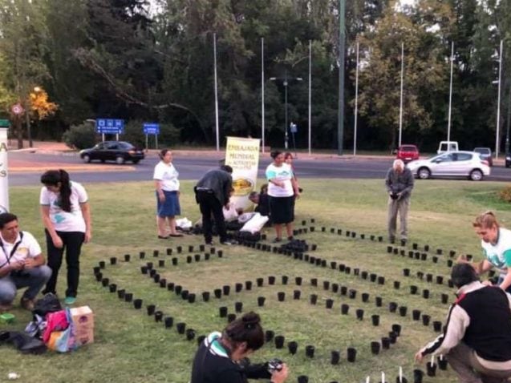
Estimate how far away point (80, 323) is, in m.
5.512
